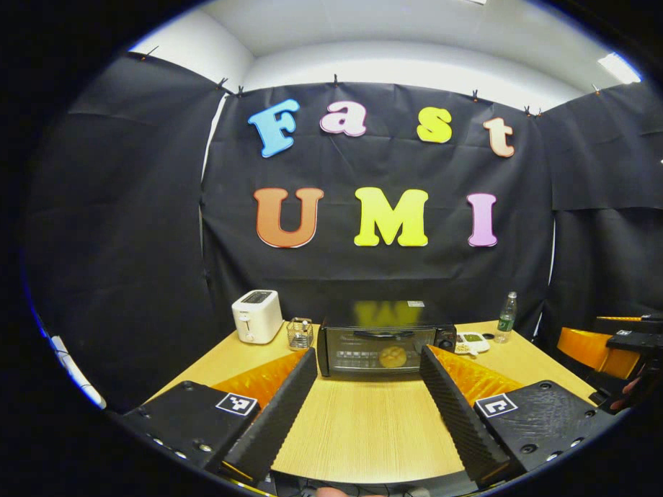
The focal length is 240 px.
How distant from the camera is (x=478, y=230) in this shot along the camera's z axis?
86.8 cm

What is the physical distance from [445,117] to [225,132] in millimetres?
1079

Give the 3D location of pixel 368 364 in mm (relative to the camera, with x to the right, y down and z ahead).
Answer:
(76, 312, 478)

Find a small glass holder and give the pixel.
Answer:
(300, 333)

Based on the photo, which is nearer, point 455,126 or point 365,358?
point 365,358

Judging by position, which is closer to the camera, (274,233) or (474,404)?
(474,404)

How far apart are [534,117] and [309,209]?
1.384 metres

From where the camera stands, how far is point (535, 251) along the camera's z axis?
75.6 centimetres

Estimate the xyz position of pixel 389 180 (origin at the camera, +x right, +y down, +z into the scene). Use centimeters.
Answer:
(24.3, -34.1, 94.3)

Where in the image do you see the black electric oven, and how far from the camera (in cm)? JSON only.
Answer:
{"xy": [384, 341], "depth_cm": 46.6}

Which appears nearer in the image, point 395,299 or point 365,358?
point 365,358

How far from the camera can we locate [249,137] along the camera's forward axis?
3.113ft

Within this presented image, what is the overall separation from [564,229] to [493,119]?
0.739m

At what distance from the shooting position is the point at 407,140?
917 millimetres

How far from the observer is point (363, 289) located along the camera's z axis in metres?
0.930

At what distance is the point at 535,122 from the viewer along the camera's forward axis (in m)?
0.694

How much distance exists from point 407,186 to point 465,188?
0.273m

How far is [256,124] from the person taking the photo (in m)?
0.943

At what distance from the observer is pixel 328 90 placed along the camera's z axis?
91.4cm

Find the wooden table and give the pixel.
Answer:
(362,427)

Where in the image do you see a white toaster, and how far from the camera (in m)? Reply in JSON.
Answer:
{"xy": [256, 315], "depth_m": 0.655}
